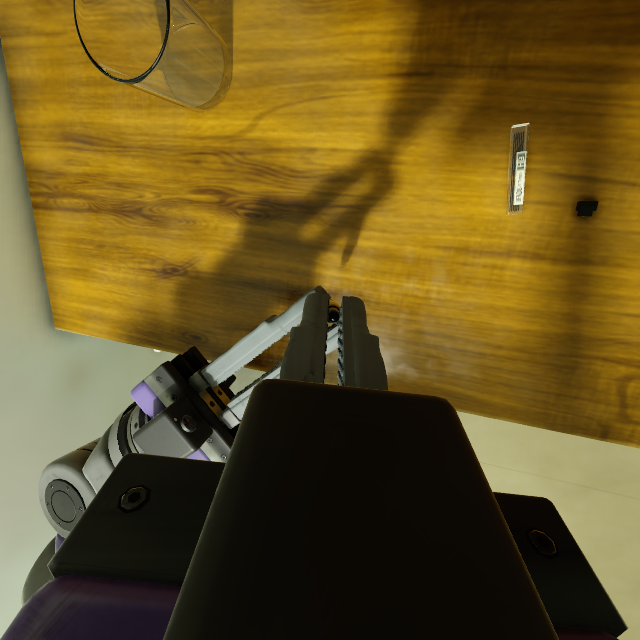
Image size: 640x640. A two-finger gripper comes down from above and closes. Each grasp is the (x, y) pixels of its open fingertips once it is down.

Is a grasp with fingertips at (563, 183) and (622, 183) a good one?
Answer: No

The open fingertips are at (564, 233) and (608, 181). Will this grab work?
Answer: No

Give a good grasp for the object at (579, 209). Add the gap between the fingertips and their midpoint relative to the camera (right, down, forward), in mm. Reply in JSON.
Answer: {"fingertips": [[559, 208], [611, 209]], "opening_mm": 36, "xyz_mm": [214, -89, 263]}

